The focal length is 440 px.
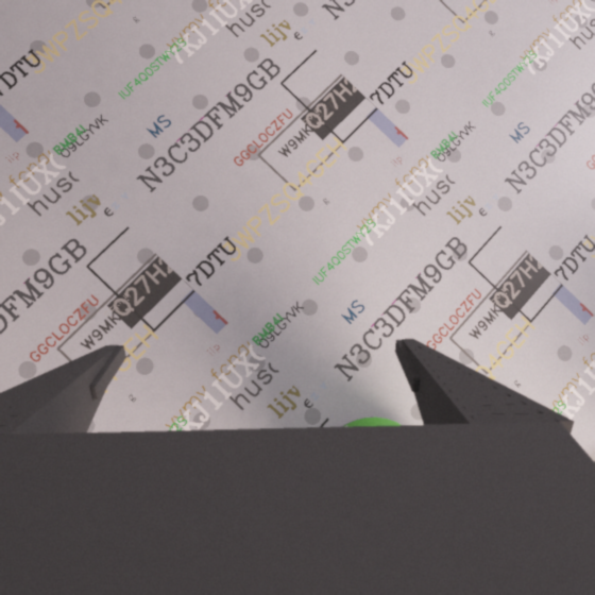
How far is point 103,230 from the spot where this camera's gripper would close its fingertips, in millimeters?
159

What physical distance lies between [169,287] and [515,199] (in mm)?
212

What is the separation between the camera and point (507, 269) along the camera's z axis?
0.862 ft

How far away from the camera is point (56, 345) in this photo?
23.6 centimetres

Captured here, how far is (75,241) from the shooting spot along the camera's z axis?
24.2cm

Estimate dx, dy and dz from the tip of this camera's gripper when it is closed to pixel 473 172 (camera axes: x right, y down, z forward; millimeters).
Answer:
(117, -90, 138)

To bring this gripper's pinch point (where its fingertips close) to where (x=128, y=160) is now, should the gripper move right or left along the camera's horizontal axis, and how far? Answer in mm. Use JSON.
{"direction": "left", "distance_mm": 85}

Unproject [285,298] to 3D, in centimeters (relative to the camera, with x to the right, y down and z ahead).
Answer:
(-0.7, 0.0, 24.9)

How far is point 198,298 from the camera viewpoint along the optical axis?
245 mm

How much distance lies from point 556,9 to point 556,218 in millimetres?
138

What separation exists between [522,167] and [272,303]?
174 millimetres

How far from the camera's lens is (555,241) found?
267 millimetres

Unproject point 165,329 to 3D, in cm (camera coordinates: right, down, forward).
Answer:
(-7.3, 1.8, 24.2)

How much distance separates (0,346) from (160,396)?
0.088 m

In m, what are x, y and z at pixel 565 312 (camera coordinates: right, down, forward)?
(0.160, 0.009, 0.263)

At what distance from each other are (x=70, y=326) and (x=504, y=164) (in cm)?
26.9

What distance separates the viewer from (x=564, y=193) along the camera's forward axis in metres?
0.271

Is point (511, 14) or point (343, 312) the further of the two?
point (511, 14)

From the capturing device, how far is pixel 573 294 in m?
0.265

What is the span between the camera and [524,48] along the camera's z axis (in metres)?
0.278

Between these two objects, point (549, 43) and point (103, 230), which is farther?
point (549, 43)

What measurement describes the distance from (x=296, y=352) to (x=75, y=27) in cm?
22.6

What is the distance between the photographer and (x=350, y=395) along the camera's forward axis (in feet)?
0.811
